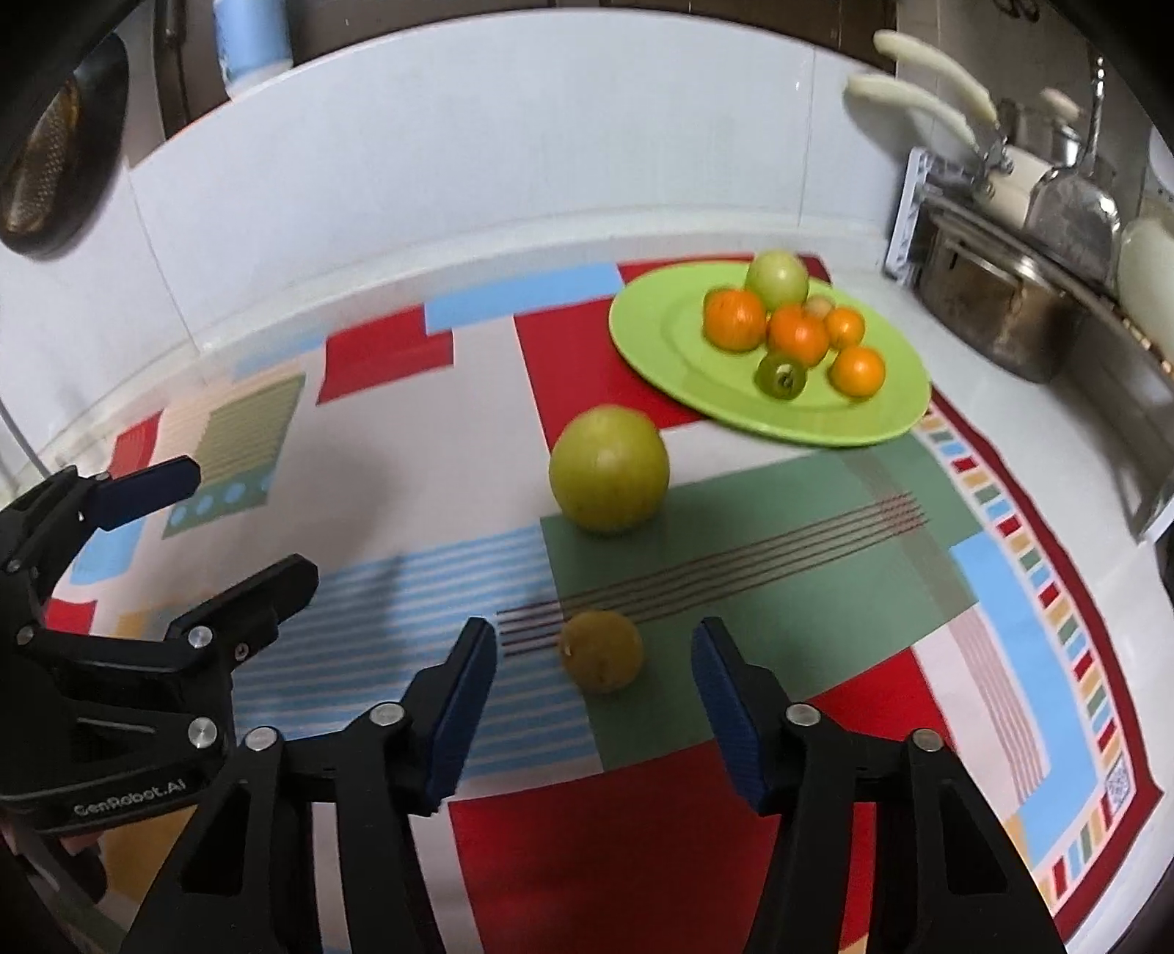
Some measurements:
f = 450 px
- Suppose the image is a map with north at the bottom. Is the big green fruit near (609,461) north of the small brownish-yellow round fruit near (601,650)?
- no
- Ranked by vertical place in the image, with rank 1 nearest the top edge, which of the big green fruit near (609,461) or the small brownish-yellow round fruit near (601,650) has the lower-numbered rank?
- the big green fruit
